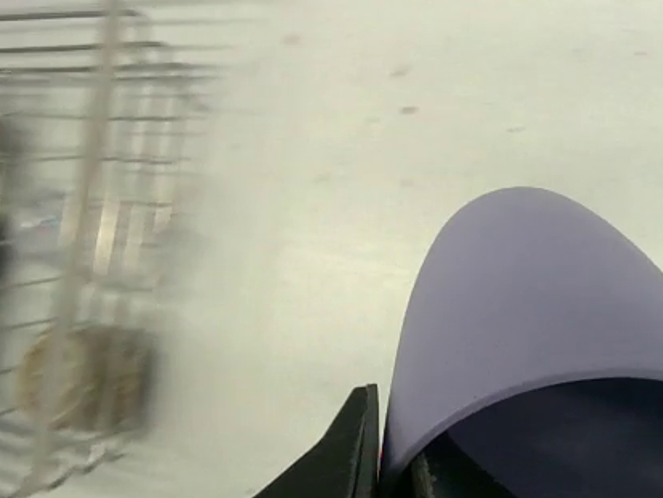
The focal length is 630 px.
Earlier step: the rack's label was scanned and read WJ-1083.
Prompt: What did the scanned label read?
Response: The scanned label read WJ-1083.

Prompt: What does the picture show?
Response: A smooth purple curved object is close to the camera at the lower right, over a pale surface with a blurry wire rack on the left.

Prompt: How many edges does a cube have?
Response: A cube has 12 edges.

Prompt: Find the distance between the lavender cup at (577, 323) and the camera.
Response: The depth is 107 mm.

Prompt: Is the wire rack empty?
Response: No, there is a brownish item in it.

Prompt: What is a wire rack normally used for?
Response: It is normally used for holding or storing things.

